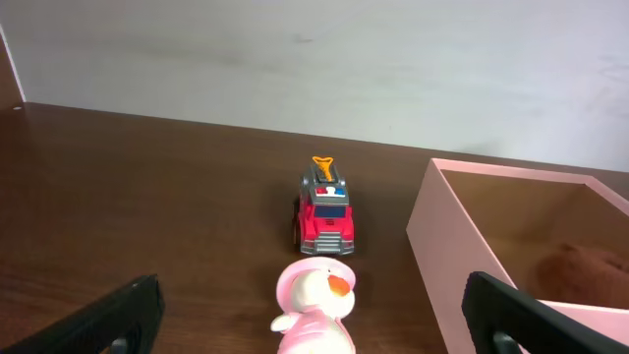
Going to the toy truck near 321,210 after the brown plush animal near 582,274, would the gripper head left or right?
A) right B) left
B) left
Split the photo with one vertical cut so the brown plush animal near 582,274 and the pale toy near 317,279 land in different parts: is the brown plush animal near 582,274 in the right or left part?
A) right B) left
A) right
